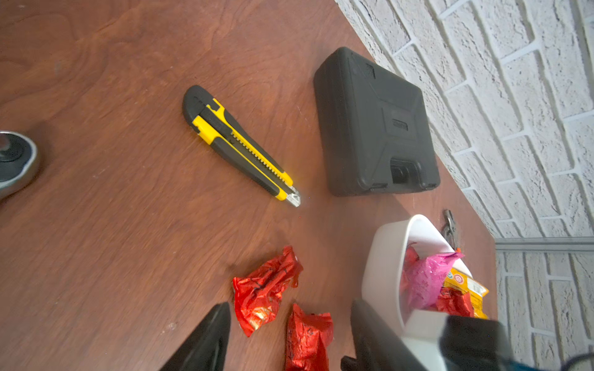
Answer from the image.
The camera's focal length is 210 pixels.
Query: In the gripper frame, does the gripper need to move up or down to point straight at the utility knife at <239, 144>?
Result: up
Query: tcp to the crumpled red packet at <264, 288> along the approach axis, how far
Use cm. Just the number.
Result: 7.9
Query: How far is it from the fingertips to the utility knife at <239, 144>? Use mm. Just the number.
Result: 172
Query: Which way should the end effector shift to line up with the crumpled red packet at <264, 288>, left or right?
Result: left
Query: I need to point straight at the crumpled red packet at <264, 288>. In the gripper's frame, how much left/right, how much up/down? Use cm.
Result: left by 2.8; down by 8.5
